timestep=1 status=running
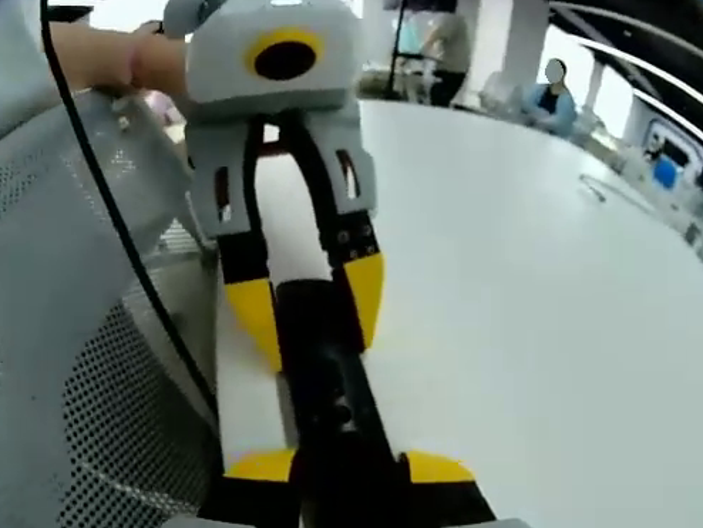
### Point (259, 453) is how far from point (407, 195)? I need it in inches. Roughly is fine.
~10 inches

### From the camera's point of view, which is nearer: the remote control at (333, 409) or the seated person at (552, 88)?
The remote control

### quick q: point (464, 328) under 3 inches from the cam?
No

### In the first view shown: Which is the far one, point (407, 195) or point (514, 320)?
Point (407, 195)

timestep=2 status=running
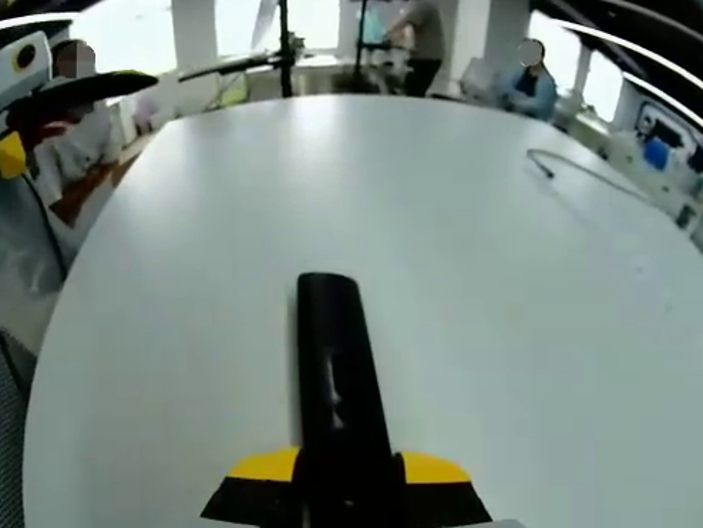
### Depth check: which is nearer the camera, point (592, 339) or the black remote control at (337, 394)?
The black remote control at (337, 394)

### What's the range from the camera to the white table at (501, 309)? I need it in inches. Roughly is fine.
~7 inches

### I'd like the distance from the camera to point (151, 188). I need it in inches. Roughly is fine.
~11 inches

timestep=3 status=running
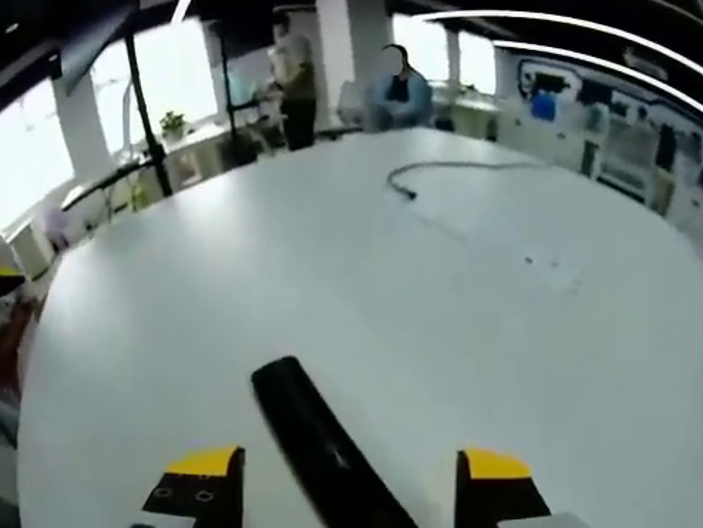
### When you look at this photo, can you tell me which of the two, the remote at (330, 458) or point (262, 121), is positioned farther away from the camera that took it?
Point (262, 121)

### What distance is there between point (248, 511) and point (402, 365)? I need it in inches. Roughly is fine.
~6 inches

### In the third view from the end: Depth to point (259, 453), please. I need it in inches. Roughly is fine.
~4 inches

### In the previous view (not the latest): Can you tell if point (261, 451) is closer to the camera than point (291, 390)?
Yes

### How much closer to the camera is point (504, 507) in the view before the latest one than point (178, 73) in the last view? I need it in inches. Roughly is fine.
96 inches

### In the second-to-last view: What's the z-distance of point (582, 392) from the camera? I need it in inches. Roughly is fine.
~5 inches

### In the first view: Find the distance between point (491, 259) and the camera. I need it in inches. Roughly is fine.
~9 inches

